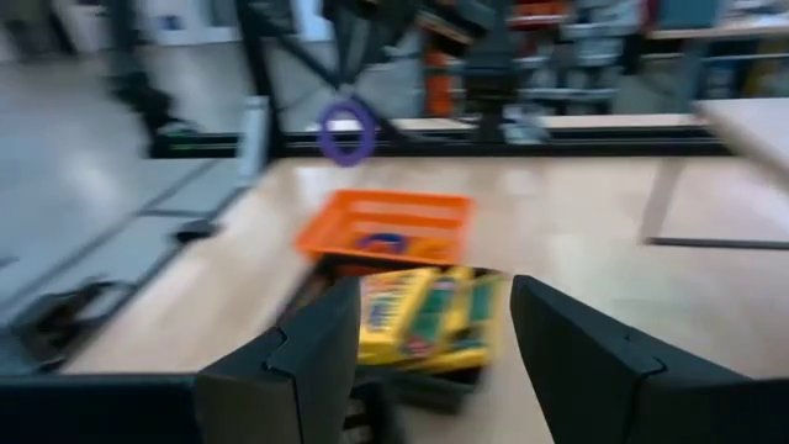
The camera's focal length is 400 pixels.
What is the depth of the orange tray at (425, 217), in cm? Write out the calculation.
Physical size ~ 15.5 cm
Opposite edges: (307, 224), (465, 228)
Size in pixels = sqrt((465 - 307)**2 + (228 - 224)**2) = 158 px
Distance from the camera = focal length * physical size / size in pixels = 400 * 15.5 / 158 = 39.2 cm
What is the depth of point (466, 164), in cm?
62.0
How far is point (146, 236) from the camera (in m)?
2.095
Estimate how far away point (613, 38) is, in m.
1.853
